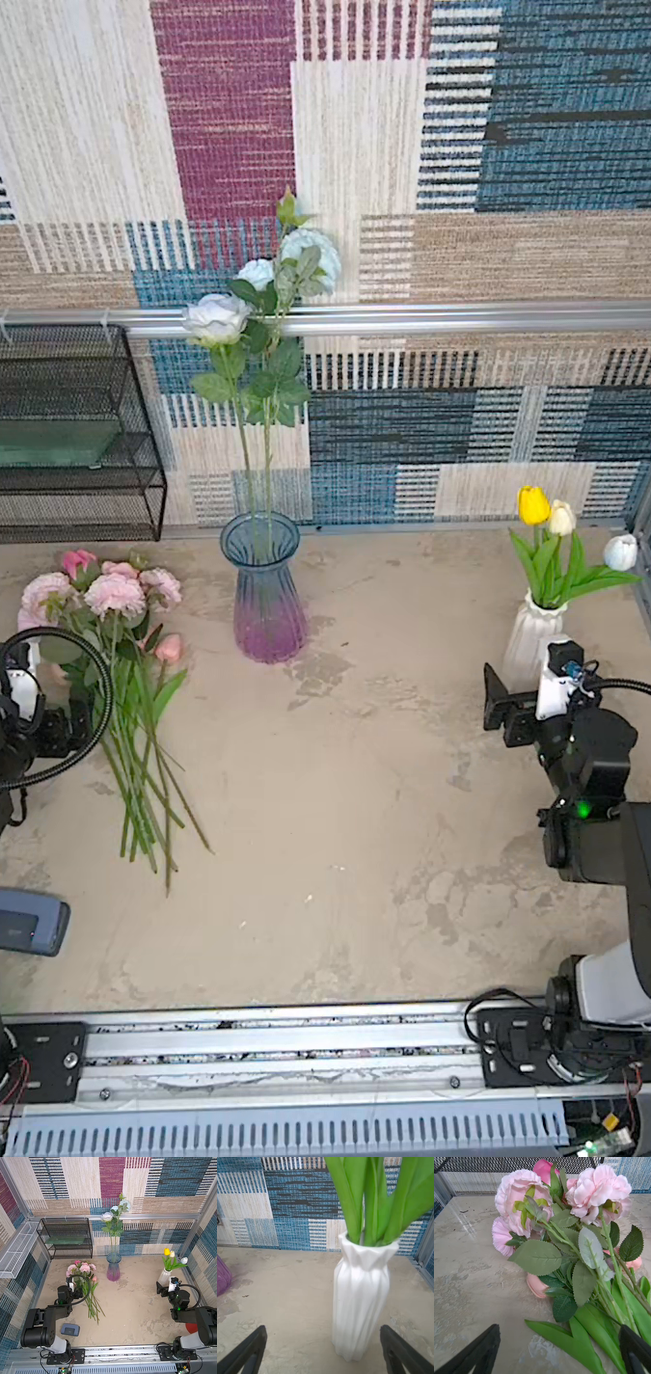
> Robot self-check: advance 2 inches in gripper direction; still short of the pink flowers located at [597, 1192]?
[A] No [B] Yes
B
> gripper axis vs the pink flowers located at [597, 1192]: inside 2 inches?
[A] No [B] Yes
A
